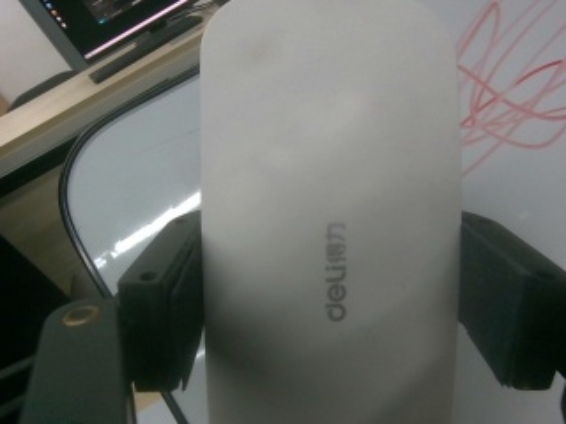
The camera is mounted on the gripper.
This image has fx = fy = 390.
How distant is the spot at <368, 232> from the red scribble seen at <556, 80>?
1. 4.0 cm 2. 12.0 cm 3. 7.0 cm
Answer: 2
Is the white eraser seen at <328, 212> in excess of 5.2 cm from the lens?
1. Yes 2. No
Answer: 1
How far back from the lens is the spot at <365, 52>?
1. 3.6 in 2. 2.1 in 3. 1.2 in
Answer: 1
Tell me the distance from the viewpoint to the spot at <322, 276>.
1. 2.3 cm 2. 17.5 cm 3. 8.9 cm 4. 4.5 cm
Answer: 3
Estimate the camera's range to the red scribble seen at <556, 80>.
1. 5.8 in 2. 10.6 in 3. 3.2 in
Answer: 1
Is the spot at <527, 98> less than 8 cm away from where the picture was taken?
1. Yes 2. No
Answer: 2
